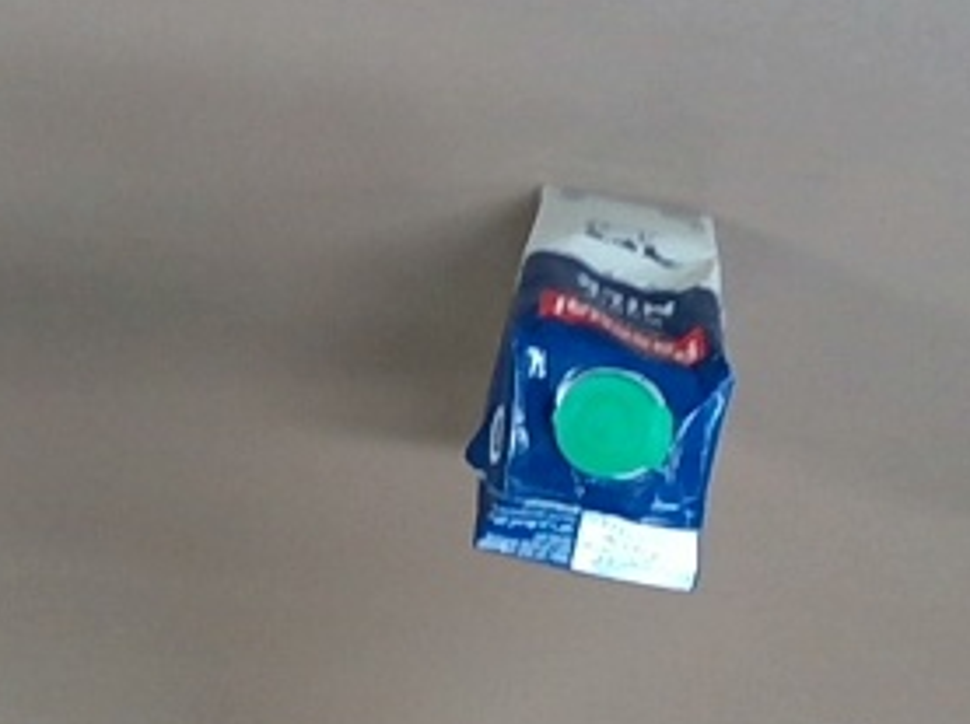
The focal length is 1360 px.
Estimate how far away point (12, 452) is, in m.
0.63
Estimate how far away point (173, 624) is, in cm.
64.5
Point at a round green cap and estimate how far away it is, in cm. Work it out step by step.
Pixel: (614, 417)
Edge pixels: (555, 423), (670, 423)
Size in the image = 670 - 555 = 115 px
True size ~ 3.4 cm
Depth = focal length * true size / size in the image = 1360 * 3.4 / 115 = 40.2 cm
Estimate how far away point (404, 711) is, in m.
0.65
